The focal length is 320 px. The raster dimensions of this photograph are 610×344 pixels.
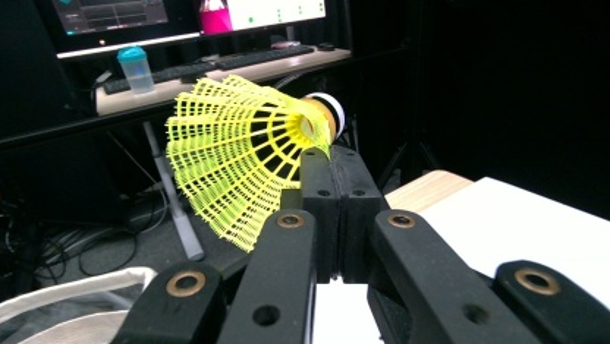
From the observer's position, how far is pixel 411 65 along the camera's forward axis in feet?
4.260

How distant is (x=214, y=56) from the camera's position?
1580 millimetres

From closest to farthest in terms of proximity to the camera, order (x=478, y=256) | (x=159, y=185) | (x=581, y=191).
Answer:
(x=478, y=256), (x=581, y=191), (x=159, y=185)

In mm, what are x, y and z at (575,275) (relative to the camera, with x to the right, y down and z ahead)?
(327, 126, 380)

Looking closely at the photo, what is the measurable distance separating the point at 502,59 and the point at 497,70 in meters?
0.041

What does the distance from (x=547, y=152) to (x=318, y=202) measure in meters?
1.245

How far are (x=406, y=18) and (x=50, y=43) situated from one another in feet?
4.334

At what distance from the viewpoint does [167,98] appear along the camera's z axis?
1018 mm

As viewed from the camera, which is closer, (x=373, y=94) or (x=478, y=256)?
(x=478, y=256)

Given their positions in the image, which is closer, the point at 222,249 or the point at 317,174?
the point at 317,174

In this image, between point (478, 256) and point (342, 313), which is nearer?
point (342, 313)

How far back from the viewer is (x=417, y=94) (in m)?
1.342

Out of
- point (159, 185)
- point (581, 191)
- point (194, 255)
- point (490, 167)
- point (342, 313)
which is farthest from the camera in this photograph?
point (159, 185)

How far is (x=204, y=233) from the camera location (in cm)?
159.3

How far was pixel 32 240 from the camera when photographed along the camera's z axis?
155.0 centimetres

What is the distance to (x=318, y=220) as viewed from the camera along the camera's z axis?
0.281ft

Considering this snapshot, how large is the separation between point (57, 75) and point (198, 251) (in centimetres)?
88.1

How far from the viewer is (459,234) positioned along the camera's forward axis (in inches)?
18.04

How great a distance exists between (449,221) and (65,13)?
1480 mm

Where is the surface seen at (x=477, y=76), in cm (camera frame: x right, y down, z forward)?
(64.0, -35.4, 117.3)

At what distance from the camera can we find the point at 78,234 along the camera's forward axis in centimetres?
163.5

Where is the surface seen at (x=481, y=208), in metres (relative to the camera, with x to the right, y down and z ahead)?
(0.283, 0.059, 0.506)

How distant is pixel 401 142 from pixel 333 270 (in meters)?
1.499
